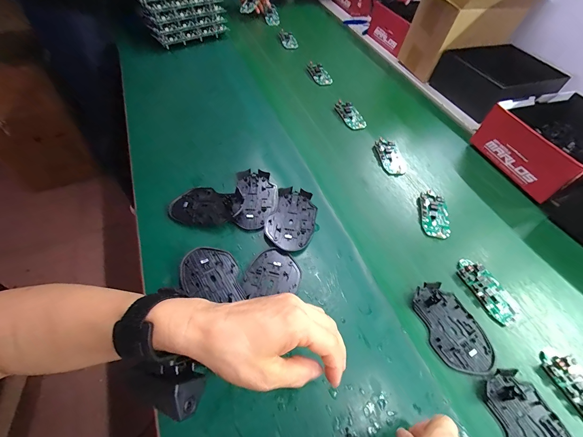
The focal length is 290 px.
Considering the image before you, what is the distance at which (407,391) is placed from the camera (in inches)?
12.76

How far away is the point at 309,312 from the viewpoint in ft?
0.769

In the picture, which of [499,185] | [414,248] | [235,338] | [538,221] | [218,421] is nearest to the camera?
[235,338]

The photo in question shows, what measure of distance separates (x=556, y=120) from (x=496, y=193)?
257 mm

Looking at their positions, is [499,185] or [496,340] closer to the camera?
[496,340]

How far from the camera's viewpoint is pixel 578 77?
2.147 ft

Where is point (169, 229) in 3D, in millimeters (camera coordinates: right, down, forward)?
(-184, 16, 435)

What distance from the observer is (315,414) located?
1.004 ft

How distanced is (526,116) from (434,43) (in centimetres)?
26.4

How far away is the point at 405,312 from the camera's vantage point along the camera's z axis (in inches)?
14.92

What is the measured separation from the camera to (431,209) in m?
0.486

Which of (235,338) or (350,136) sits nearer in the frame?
(235,338)

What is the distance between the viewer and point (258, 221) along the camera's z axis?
44.6 cm

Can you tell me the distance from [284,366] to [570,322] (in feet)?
1.378

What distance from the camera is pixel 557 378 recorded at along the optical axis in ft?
1.122

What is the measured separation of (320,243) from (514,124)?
429mm

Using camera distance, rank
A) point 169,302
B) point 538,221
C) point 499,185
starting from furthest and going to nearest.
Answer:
point 499,185 → point 538,221 → point 169,302

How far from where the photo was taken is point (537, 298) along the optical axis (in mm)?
405

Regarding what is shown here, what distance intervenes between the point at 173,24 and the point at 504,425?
3.077 ft

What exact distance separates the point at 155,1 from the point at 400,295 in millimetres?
798

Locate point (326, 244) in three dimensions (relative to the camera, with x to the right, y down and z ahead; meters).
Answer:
(0.053, 0.039, 0.428)

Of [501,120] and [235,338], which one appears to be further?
[501,120]

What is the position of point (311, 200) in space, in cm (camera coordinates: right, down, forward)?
(3.3, -2.9, 47.2)
